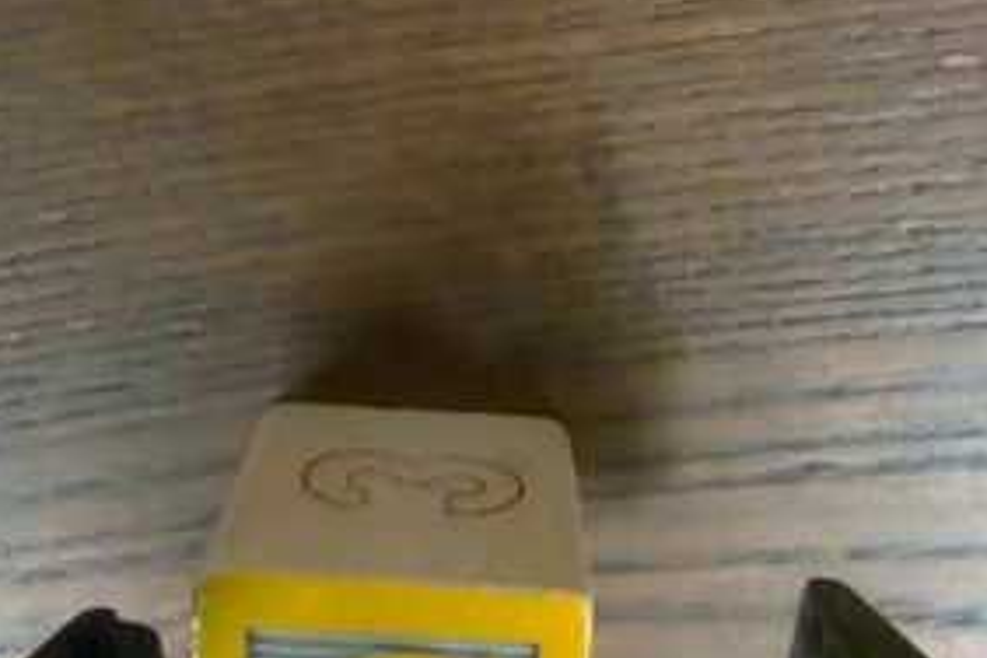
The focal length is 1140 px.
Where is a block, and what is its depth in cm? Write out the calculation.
Position in the image: (397, 610)
Opposite edges: (196, 644), (584, 656)
Apparent size = √((584 − 196)² + (656 − 644)²) = 388 px
Actual size ≈ 2.9 cm
Distance = focal length × actual size / apparent size = 1140 × 2.9 / 388 = 8.5 cm
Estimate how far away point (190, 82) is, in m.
0.104
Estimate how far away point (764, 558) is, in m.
0.115
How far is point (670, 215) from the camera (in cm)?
10.5
